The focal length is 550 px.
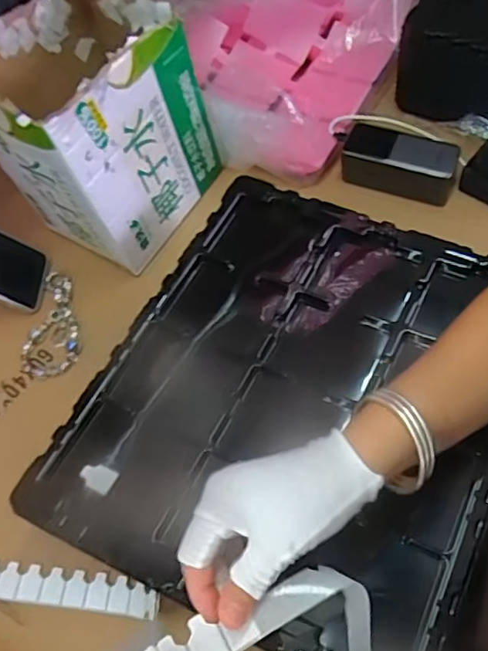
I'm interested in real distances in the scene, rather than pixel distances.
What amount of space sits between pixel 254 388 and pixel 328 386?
0.06 metres

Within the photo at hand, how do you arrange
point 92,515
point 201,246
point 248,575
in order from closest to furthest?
point 248,575 < point 92,515 < point 201,246

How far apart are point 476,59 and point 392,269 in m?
0.30

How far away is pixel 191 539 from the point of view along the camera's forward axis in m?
0.33

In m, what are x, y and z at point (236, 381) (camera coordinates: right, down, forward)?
(-0.002, 0.050, 0.479)

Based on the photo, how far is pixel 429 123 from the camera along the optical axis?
27.35 inches

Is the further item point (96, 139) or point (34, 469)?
point (96, 139)

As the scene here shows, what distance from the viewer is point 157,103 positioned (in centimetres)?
57.5

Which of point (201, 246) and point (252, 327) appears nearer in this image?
point (252, 327)

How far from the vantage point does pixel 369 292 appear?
0.50 m

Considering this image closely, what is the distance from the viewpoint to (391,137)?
0.65 metres

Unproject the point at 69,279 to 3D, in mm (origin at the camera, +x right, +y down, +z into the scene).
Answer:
(-186, -49, 656)

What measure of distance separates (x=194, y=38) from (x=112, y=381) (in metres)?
0.53

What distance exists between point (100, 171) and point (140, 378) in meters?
0.20

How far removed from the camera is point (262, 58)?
754 millimetres

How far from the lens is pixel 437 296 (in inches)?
18.92

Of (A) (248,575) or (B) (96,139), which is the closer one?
(A) (248,575)

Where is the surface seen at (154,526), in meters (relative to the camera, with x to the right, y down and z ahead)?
(-0.065, 0.157, 0.439)

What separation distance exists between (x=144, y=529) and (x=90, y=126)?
1.123 feet

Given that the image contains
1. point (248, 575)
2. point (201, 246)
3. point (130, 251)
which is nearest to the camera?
point (248, 575)

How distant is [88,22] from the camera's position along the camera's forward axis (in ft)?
2.08

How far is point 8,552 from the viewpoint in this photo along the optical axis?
1.691ft

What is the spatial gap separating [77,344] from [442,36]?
0.53 meters
